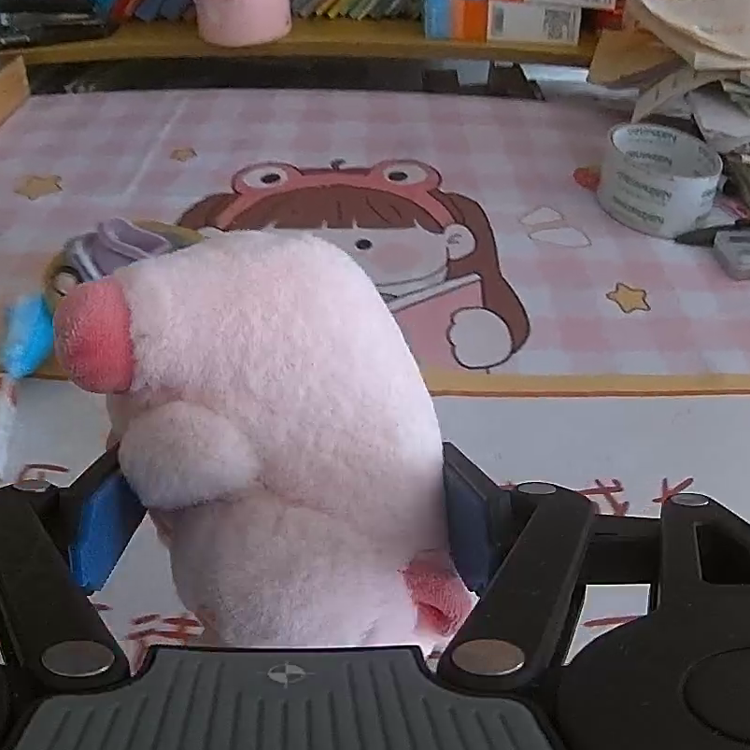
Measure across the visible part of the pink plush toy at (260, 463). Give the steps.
Physical size ≈ 5.3 cm
Edge pixels: (153, 517), (423, 382)
Apparent size = √((423 − 153)² + (517 − 382)²) = 302 px
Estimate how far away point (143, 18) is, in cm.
66.3
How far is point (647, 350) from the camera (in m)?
0.315
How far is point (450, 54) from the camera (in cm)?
58.2
